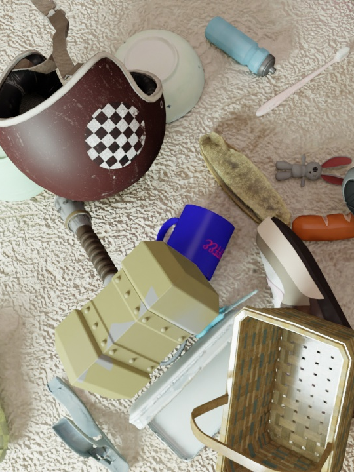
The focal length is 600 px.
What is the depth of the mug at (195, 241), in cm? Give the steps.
Edge pixels: (163, 223), (217, 265)
Physical size across the line of sight ~ 10.0 cm
Size in the image = sqrt((217 - 163)**2 + (265 - 223)**2) = 68 px
Distance from the camera = focal length * physical size / size in the image = 600 * 10.0 / 68 = 88.2 cm
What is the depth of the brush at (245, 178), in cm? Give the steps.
Edge pixels: (204, 134), (288, 225)
Physical size across the line of sight ~ 18.5 cm
Size in the image = sqrt((288 - 204)**2 + (225 - 134)**2) = 124 px
Distance from the camera = focal length * physical size / size in the image = 600 * 18.5 / 124 = 89.5 cm
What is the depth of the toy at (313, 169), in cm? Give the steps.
Edge pixels: (275, 162), (351, 162)
Physical size across the line of sight ~ 11.4 cm
Size in the image = 351 - 275 = 76 px
Distance from the camera = focal length * physical size / size in the image = 600 * 11.4 / 76 = 90.0 cm
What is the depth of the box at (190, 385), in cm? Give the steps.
Edge pixels: (129, 421), (239, 311)
Physical size across the line of sight ~ 21.0 cm
Size in the image = sqrt((239 - 129)**2 + (421 - 311)**2) = 156 px
Distance from the camera = focal length * physical size / size in the image = 600 * 21.0 / 156 = 80.8 cm
